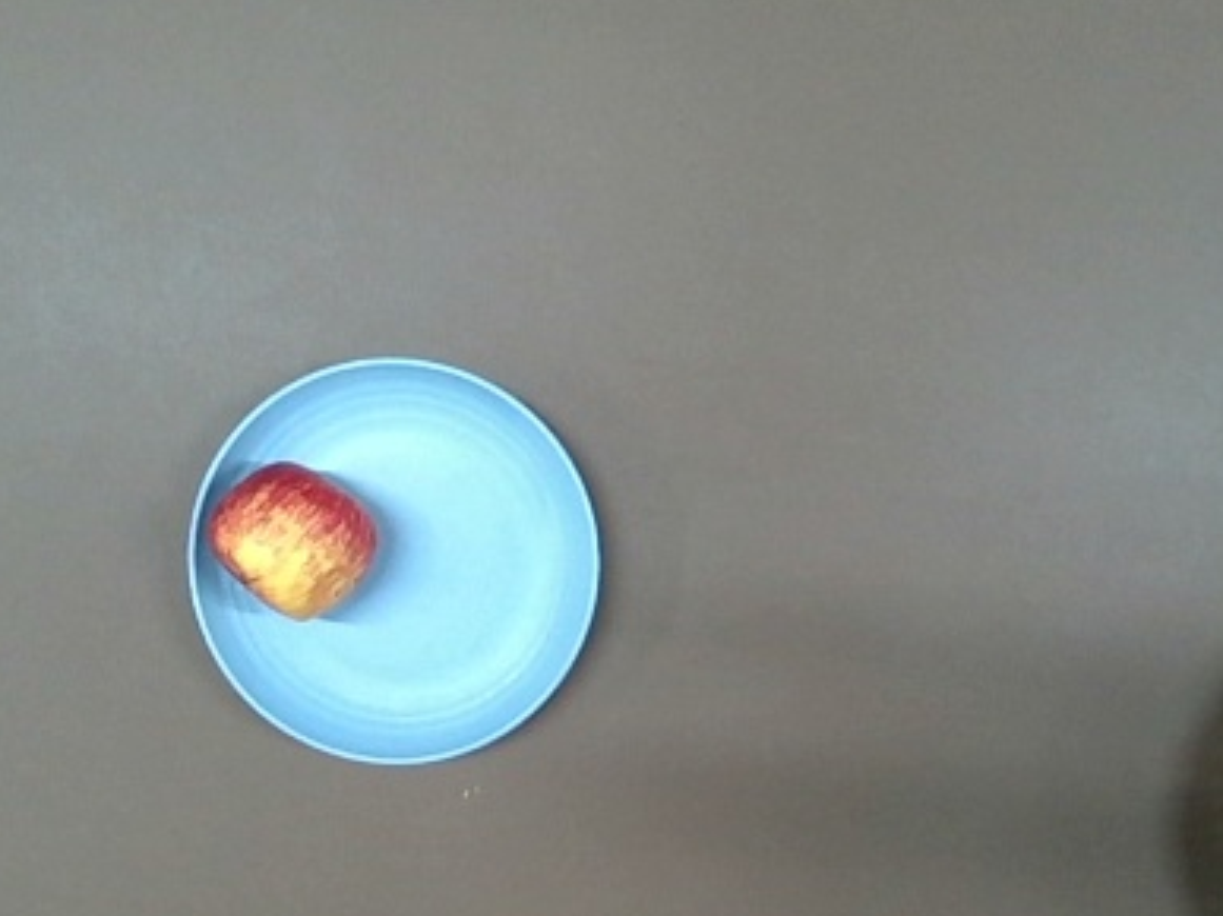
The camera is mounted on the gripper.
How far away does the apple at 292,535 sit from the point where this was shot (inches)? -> 21.5 in
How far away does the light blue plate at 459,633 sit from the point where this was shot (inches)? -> 24.4 in
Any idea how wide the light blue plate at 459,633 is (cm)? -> 19.9 cm
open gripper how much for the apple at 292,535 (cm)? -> 6.9 cm
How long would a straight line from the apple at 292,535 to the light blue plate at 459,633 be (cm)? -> 10.9 cm
